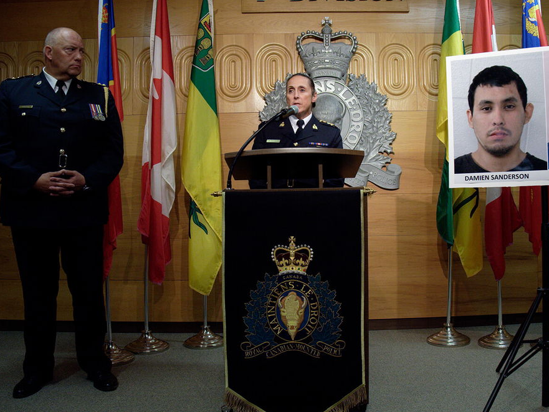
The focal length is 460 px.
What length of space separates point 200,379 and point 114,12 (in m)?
2.74

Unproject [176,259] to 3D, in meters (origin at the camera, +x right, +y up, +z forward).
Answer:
(-0.72, -0.40, 3.46)

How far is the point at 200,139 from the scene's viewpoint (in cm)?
311

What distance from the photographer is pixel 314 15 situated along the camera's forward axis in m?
3.40

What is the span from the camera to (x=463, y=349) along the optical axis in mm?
2812

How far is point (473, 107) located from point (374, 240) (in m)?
1.71

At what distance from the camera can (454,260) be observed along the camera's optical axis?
3.32 meters

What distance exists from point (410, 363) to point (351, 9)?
2.54 m

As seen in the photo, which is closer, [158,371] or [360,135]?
[158,371]

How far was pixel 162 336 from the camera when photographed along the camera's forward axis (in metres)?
3.39

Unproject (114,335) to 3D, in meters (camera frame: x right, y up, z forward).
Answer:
(-1.16, -0.94, 3.46)

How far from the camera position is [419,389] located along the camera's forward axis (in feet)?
7.11

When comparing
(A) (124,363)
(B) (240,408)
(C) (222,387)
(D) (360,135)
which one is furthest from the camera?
(D) (360,135)

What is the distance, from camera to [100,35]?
2975 mm

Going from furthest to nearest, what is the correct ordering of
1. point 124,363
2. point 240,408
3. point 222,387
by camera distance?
point 124,363, point 222,387, point 240,408

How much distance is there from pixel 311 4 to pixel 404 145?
1.27 metres

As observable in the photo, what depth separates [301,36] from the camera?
3351 millimetres

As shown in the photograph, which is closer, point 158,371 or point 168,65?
point 158,371

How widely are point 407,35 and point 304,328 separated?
100 inches

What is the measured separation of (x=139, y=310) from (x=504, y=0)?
3639mm

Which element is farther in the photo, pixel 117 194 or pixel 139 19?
pixel 139 19

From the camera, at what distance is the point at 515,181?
1.73 metres

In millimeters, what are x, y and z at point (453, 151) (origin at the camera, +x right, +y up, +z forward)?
(745, 225, 1836)
